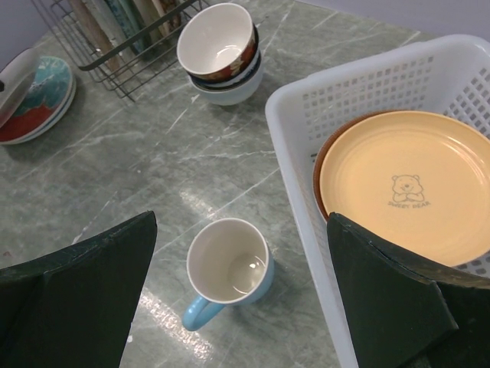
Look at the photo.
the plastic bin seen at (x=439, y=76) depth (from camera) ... 37.1cm
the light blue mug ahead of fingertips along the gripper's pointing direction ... 8.1cm
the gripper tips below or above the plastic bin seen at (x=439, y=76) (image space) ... below
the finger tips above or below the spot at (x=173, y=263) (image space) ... above
